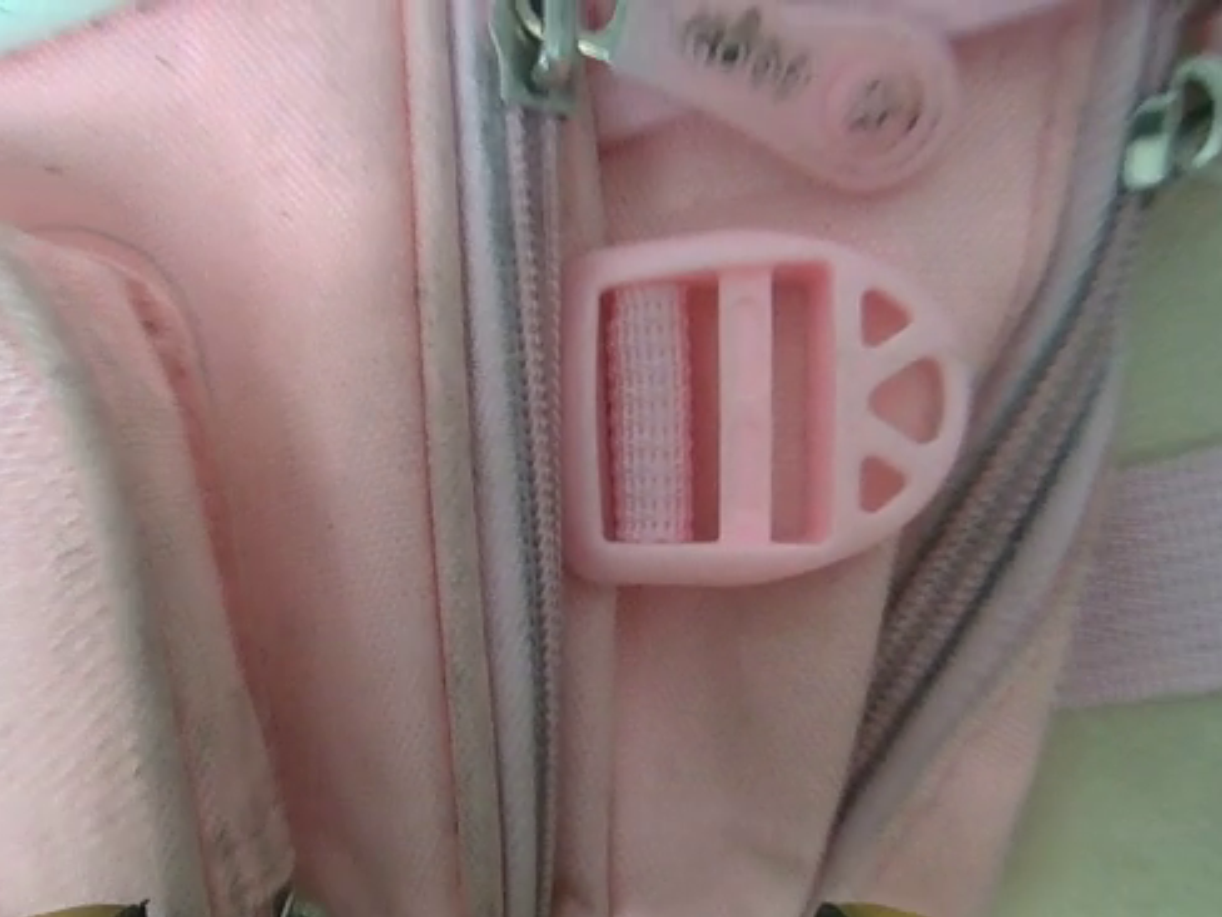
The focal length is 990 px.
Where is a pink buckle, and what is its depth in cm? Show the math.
Position in the image: (790, 427)
Endpoints: (564, 409), (967, 409)
Size in the image = 967 − 564 = 403 px
Real size ≈ 4.0 cm
Depth = focal length × real size / size in the image = 990 × 4.0 / 403 = 9.8 cm
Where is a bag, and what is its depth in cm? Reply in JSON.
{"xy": [316, 477], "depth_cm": 10.9}
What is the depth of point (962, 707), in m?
0.113
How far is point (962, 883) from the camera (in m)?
0.116
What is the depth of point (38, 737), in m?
0.100
